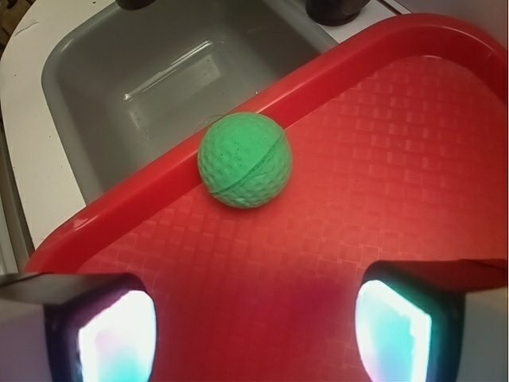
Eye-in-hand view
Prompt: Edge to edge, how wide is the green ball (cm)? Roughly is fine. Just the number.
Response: 4

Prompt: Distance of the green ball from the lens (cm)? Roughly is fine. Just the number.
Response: 11

